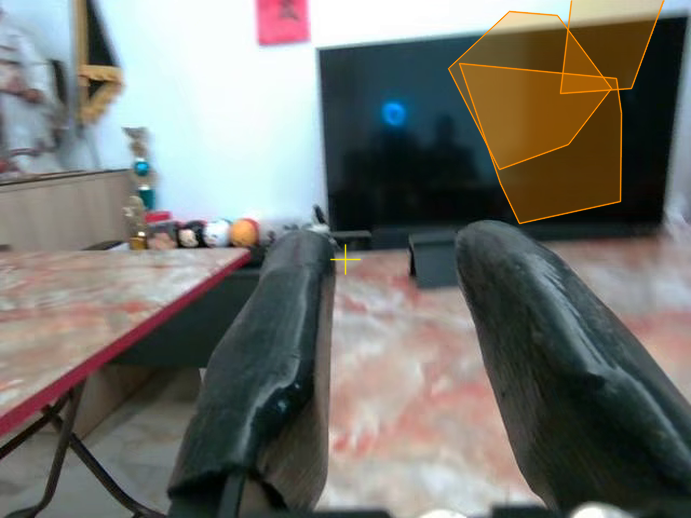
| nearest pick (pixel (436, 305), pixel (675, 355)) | pixel (675, 355) |
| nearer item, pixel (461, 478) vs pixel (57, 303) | pixel (461, 478) |
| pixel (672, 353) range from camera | 42.9 cm |
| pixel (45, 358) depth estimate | 50.9 cm |
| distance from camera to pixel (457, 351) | 46.5 cm |
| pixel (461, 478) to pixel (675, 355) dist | 28.3 cm |
